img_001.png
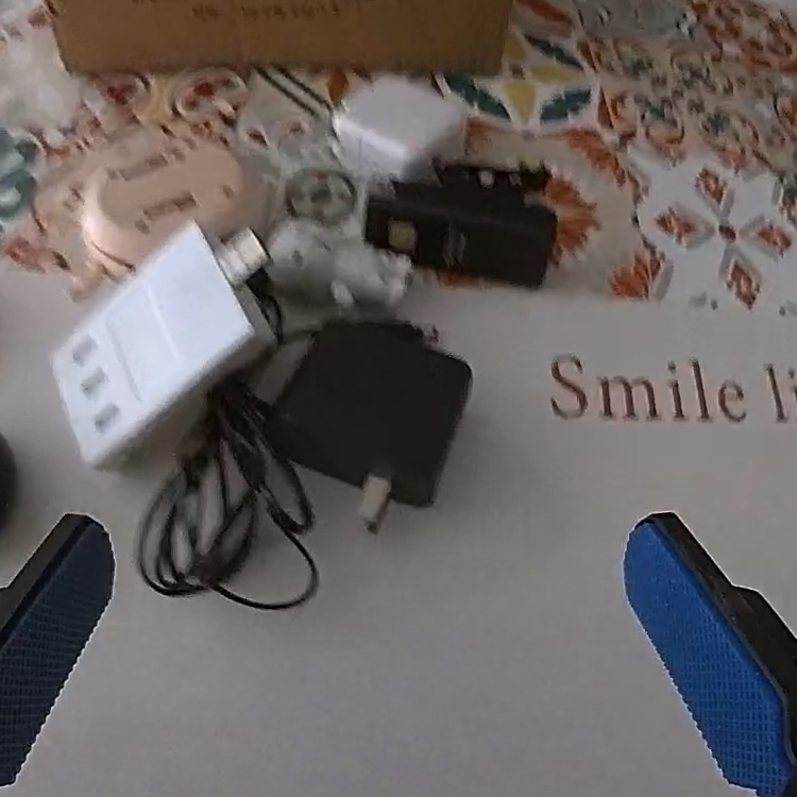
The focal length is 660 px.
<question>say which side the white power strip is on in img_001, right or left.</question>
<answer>left</answer>
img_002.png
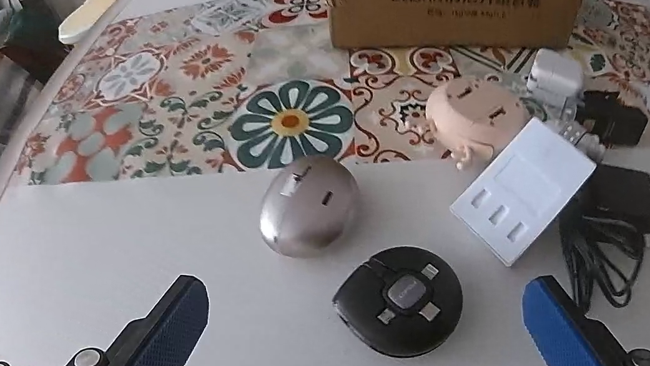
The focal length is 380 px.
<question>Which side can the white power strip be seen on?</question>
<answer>right</answer>
